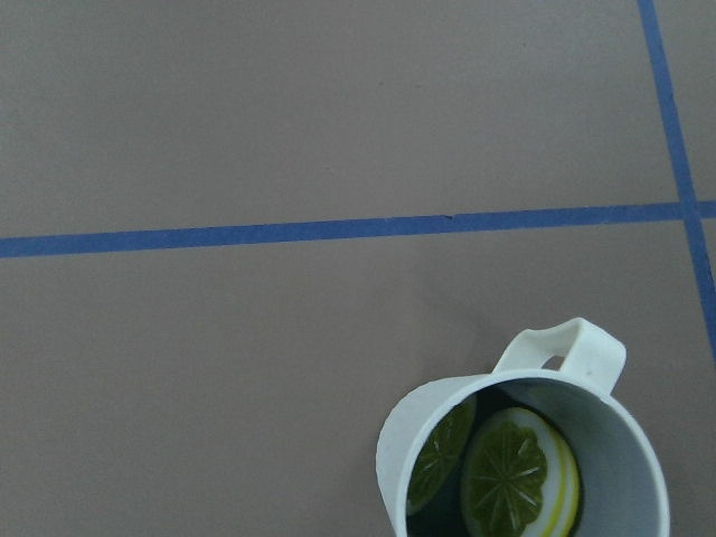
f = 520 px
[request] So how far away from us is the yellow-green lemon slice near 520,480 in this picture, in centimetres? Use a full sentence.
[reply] The z-distance from the camera to the yellow-green lemon slice near 520,480 is 21.6 centimeters.
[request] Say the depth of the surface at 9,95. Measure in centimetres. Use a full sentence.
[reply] The depth of the surface at 9,95 is 27.2 centimeters.
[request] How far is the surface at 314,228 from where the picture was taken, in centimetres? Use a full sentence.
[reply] The z-distance from the camera to the surface at 314,228 is 26.9 centimeters.
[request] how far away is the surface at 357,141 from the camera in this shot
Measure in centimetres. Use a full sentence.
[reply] From where the picture was taken, the surface at 357,141 is about 28.0 centimeters away.
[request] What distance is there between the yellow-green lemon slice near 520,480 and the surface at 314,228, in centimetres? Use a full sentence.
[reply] Measured point to point, the yellow-green lemon slice near 520,480 and the surface at 314,228 are 15.1 centimeters apart.
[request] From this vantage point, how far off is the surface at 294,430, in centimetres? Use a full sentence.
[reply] The camera is separated from the surface at 294,430 by 24.9 centimeters.
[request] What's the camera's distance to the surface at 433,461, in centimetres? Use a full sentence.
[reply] Measured from the camera, the surface at 433,461 is 22.2 centimeters away.
